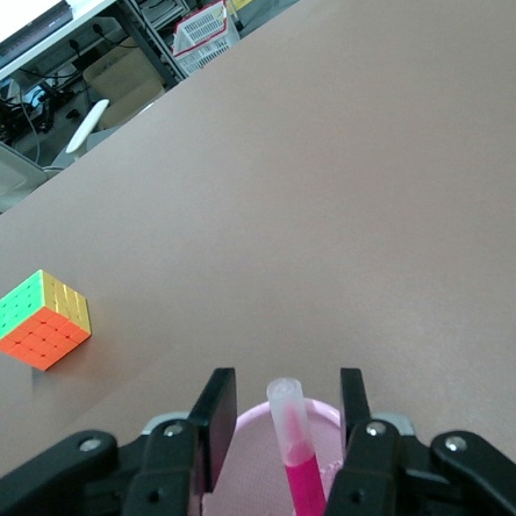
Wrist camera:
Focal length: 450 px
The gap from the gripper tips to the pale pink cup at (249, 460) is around 7.7 cm.
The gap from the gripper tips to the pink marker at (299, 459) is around 3.7 cm.
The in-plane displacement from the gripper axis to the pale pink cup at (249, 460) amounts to 2.2 cm to the left and 5.1 cm down.
